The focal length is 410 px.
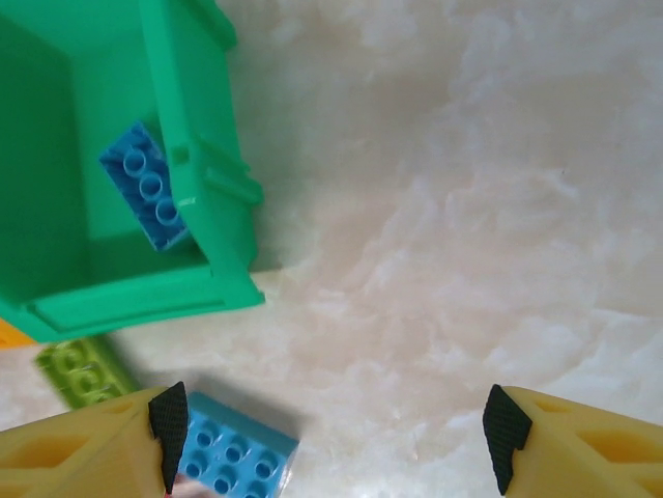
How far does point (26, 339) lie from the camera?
20.3 cm

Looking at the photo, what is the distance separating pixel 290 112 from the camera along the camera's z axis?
217 mm

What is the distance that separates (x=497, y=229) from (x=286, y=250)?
0.105 metres

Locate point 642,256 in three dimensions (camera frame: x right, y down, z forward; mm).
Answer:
(137, 1, 178)

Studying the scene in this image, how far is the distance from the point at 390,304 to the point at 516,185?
0.082 metres

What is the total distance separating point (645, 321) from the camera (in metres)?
0.176

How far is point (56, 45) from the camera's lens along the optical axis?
0.765ft

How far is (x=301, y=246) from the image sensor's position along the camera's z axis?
21.1cm

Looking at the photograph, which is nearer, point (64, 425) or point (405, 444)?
point (64, 425)

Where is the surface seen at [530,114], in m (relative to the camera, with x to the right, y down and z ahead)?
(0.094, -0.065, 0.191)

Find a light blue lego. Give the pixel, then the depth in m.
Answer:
(149, 186), 0.205 m

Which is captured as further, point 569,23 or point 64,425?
point 569,23

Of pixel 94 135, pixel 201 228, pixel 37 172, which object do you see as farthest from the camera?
pixel 94 135

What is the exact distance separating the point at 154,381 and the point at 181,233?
9.0 cm

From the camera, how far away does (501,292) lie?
0.622 feet

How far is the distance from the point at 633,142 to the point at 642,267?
5.6 centimetres

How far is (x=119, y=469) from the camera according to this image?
0.068 meters

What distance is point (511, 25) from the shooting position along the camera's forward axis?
19.5cm

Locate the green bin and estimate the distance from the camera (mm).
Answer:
[196, 196], 141 mm
